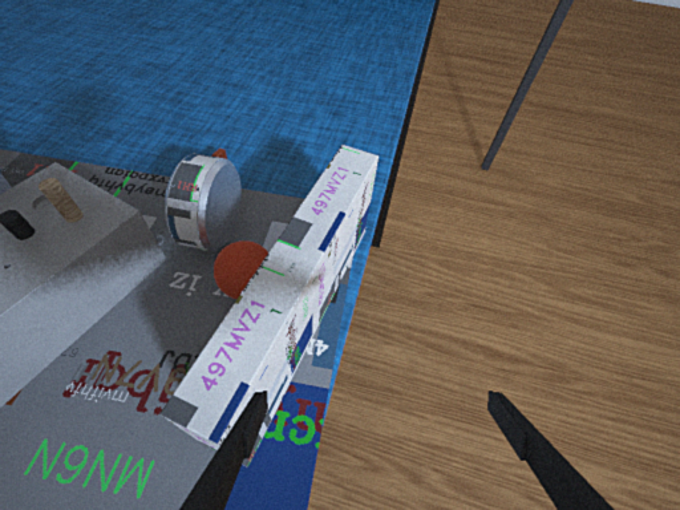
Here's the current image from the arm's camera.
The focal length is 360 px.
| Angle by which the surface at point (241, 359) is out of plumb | 90 degrees |
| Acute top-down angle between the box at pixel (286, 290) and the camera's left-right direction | 67 degrees |
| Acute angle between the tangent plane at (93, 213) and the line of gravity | 90 degrees |
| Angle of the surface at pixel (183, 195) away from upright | 54 degrees |
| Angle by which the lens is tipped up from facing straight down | 36 degrees |
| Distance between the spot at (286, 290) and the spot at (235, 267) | 9 cm |
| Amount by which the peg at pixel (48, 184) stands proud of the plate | 3 cm |
